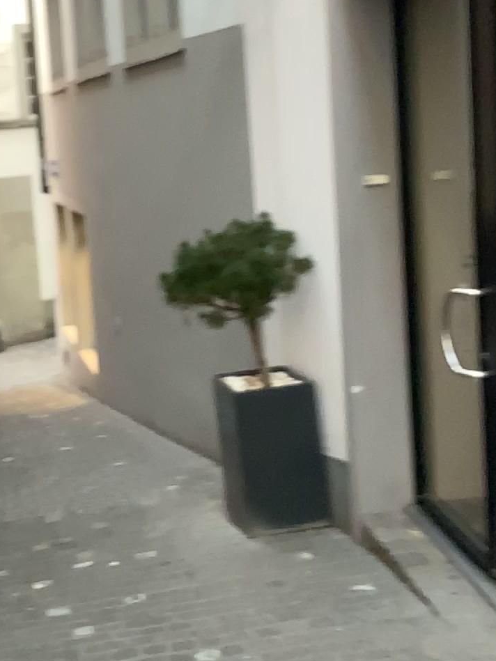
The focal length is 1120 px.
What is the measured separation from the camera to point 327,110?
476 centimetres

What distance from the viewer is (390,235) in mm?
4876

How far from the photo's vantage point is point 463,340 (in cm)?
481

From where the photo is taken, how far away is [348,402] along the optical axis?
4.98m

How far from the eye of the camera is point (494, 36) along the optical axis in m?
3.67

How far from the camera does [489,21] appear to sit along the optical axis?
3707 millimetres

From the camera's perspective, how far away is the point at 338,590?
431cm
